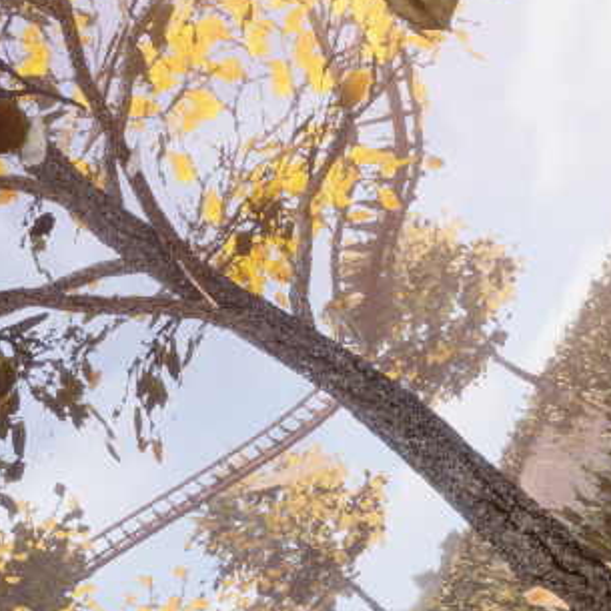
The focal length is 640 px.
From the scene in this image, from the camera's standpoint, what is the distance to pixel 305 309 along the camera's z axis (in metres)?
4.89

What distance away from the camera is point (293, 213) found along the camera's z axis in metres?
7.94

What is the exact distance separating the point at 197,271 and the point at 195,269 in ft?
0.07

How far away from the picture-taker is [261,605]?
3329cm

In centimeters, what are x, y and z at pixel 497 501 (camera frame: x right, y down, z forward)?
(128, 131, 405)

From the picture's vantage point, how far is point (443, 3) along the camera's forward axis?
215 cm

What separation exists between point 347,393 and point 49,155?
280 centimetres

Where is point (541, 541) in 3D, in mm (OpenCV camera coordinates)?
(1550, 1551, 3951)

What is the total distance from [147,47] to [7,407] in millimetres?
5134

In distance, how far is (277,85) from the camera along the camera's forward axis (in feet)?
25.3

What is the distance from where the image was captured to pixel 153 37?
23.8ft

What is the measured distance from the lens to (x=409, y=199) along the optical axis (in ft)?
64.2

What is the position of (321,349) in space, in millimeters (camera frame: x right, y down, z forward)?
(129, 337, 4574)

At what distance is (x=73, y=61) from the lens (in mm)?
3861

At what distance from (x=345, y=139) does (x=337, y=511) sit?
30.4 meters

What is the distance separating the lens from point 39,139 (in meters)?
4.07

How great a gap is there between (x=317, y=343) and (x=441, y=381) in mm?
24577
